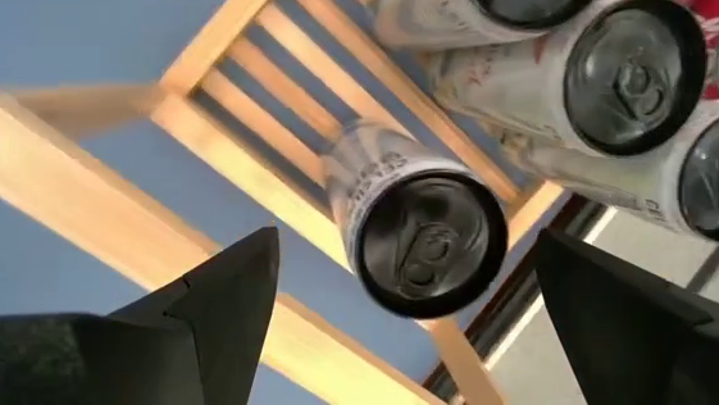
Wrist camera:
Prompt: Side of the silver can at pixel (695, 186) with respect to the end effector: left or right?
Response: right

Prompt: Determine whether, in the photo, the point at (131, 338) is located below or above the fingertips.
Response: below

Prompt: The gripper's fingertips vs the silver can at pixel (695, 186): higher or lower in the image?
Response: lower

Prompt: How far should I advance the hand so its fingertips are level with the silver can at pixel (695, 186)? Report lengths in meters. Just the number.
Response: 0.053

